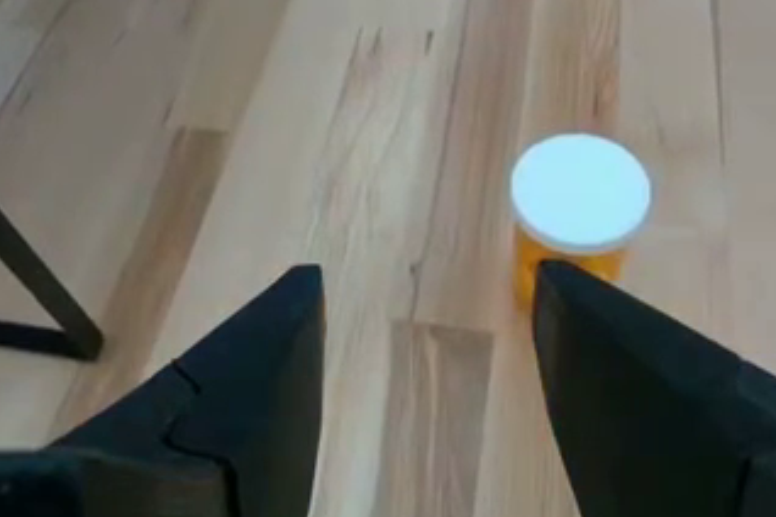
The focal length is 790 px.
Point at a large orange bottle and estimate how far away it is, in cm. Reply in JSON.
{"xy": [577, 213], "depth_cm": 25.5}
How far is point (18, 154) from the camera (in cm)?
38.6
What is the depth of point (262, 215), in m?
0.349
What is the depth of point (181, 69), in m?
0.411
